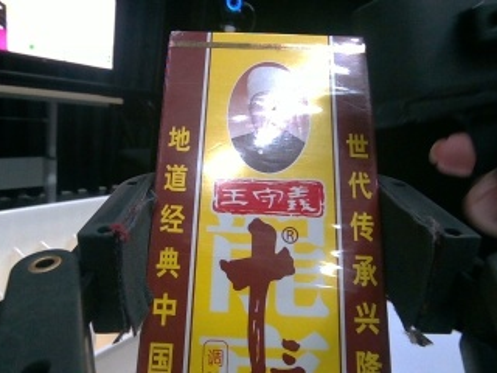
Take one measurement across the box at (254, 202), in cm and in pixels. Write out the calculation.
Real size ~ 5.2 cm
Edges: (157, 202), (378, 202)
Size in pixels = 378 - 157 = 221 px
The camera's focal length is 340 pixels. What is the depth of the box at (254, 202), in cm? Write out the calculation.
Depth = focal length * real size / size in pixels = 340 * 5.2 / 221 = 8.0 cm
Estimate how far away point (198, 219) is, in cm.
7.9
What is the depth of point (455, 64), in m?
0.072
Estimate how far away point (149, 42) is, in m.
2.084
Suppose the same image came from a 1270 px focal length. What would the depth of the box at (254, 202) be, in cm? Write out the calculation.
Depth = focal length * real size / size in pixels = 1270 * 5.2 / 221 = 29.9 cm
